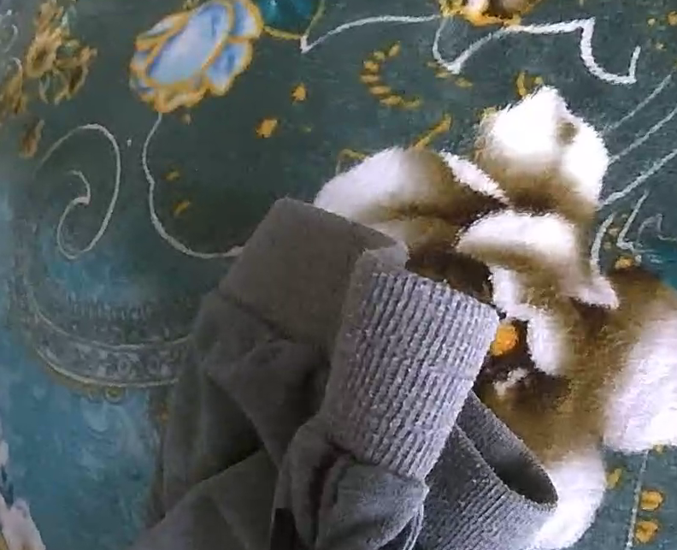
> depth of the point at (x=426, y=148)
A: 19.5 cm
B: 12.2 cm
A
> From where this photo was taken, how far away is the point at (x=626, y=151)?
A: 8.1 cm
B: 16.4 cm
B
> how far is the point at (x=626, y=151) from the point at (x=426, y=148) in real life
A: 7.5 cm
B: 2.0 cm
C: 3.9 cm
A
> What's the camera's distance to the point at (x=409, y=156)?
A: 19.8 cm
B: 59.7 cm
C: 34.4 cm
A
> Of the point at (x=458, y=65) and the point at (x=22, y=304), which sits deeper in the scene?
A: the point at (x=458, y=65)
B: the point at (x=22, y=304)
B
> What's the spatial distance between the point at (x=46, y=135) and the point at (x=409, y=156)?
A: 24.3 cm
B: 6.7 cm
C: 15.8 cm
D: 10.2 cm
A
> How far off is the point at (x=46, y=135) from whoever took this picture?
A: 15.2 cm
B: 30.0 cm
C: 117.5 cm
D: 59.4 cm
B
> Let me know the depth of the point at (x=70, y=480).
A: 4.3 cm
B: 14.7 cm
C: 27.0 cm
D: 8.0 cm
C
